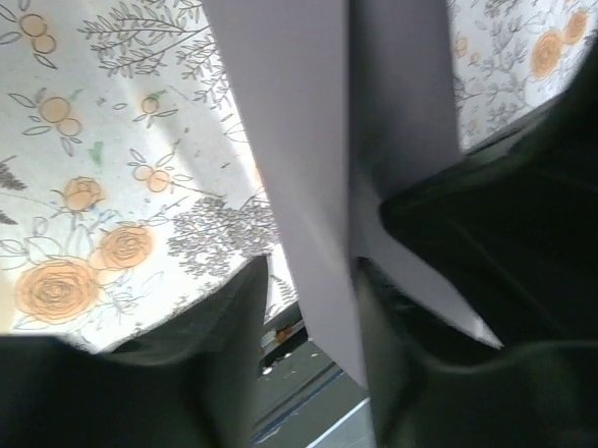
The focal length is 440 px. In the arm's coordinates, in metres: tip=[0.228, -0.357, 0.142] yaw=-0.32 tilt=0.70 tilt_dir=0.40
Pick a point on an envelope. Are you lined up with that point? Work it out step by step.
Envelope: at (291, 112)
Where the gripper would land if lowered straight down: (192, 159)
Offset right in the picture: about 0.001 m
Offset up in the picture: about 0.049 m
Picture right, in the arm's axes = (cos(yaw), sin(yaw)) = (cos(-0.32), sin(-0.32)) = (0.949, -0.315)
Picture up, in the arm's axes = (-sin(yaw), cos(yaw)) = (0.315, 0.949)
Move = offset right * picture right + offset up * picture up = 0.001 * (0.949, -0.315) + 0.049 * (0.315, 0.949) = (0.016, 0.046) m
New position = tip + move = (0.228, -0.357) + (0.016, 0.046) = (0.244, -0.311) m
Length of the move = sqrt(0.016^2 + 0.046^2) = 0.049 m
Lined up (within 0.02 m)? 0.049 >= 0.02, so no
